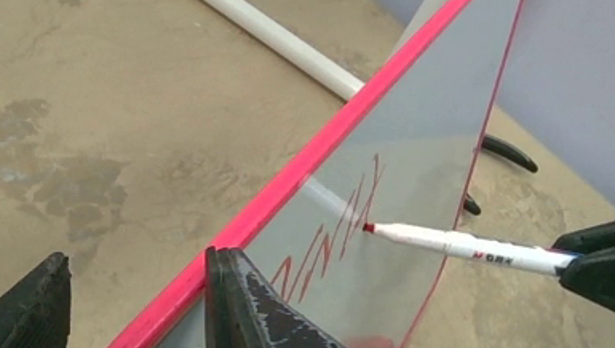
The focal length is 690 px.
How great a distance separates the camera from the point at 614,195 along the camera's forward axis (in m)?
0.88

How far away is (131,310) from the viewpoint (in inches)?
18.31

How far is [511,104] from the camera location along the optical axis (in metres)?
0.92

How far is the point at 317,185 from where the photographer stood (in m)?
0.20

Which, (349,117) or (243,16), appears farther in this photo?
(243,16)

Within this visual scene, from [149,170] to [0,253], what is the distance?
0.15 meters

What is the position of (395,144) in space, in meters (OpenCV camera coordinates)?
(0.031, -0.011, 0.267)

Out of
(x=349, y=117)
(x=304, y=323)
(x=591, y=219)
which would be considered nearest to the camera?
(x=304, y=323)

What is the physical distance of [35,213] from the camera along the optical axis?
477mm

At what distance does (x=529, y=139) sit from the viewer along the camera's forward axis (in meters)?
0.85

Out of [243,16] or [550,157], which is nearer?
[243,16]

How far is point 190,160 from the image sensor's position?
1.916ft

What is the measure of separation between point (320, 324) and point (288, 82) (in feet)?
1.59

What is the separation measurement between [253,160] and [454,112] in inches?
11.95

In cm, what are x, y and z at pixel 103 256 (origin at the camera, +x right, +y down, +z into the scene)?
(-14.8, 6.0, 48.1)

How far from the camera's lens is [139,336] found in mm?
137

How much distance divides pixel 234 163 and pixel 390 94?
1.239ft

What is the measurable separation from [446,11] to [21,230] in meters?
0.33

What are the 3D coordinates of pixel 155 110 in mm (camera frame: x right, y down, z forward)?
(-137, -57, 602)

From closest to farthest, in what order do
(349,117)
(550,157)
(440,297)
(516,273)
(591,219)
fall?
1. (349,117)
2. (440,297)
3. (516,273)
4. (591,219)
5. (550,157)

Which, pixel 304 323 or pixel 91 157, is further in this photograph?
pixel 91 157

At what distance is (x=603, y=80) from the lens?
2.763 feet

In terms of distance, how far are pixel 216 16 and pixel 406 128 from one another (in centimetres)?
50.7
